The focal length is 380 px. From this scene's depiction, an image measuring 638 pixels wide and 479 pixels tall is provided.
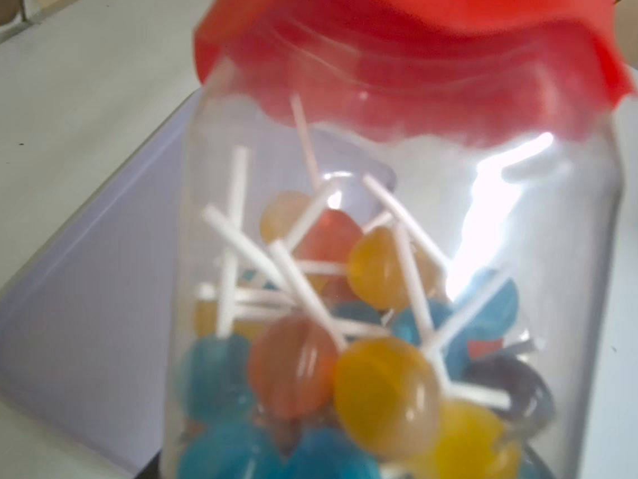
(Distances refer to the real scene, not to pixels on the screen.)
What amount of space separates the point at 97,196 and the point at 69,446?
18.0 cm

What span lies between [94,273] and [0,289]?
64mm

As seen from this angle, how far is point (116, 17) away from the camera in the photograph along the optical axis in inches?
17.16

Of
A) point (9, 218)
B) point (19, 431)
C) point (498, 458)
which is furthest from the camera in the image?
point (9, 218)

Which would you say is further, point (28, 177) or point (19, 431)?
point (28, 177)

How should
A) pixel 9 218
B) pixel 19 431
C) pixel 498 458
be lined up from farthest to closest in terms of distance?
pixel 9 218, pixel 19 431, pixel 498 458

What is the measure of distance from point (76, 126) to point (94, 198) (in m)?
0.082

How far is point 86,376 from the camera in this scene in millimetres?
279

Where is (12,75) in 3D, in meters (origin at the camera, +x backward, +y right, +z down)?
(-0.387, -0.294, -0.149)

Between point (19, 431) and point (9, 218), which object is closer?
point (19, 431)

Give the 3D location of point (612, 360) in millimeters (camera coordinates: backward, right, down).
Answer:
(-326, 273, 105)

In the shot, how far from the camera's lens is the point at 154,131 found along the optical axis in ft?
1.235

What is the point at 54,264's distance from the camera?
31.0cm

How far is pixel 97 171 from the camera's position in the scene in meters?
0.352

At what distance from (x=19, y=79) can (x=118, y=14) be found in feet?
0.405

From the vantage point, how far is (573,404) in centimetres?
30.4

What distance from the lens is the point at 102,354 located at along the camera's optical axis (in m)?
0.286

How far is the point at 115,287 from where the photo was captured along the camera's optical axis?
1.007 feet

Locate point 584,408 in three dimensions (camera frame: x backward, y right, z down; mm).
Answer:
(-304, 228, 135)

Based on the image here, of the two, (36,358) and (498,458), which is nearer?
(498,458)

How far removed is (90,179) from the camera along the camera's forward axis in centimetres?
34.8

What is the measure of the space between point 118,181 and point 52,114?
0.331 feet

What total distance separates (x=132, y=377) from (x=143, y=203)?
135 mm
